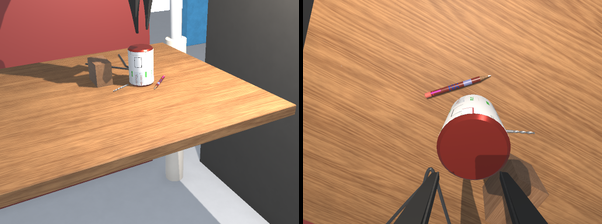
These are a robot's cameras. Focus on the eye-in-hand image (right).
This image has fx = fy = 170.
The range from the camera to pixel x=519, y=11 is 0.218 m.
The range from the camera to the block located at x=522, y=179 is 0.215 m.
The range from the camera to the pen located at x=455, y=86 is 0.248 m.
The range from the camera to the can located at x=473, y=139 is 0.158 m.
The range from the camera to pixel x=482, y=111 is 0.164 m.
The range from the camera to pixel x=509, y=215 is 0.228 m.
